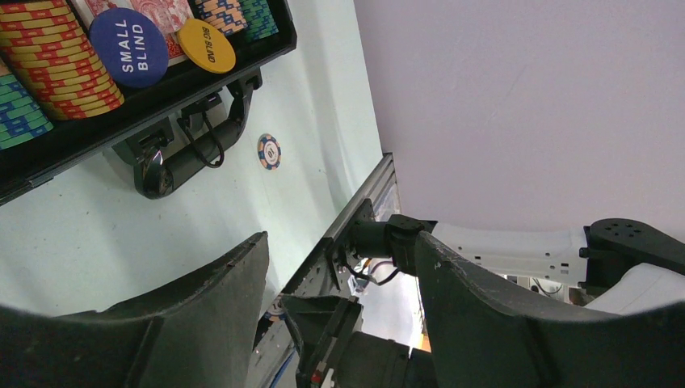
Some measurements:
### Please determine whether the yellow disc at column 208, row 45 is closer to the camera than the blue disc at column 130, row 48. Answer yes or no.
no

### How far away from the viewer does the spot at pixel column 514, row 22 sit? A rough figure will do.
approximately 63 centimeters

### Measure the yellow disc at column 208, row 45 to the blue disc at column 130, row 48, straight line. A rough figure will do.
approximately 7 centimeters

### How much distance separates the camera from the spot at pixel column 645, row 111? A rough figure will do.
approximately 62 centimeters

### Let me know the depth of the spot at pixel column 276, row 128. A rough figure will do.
approximately 42 centimeters

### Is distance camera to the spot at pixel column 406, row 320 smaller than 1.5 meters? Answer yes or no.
yes

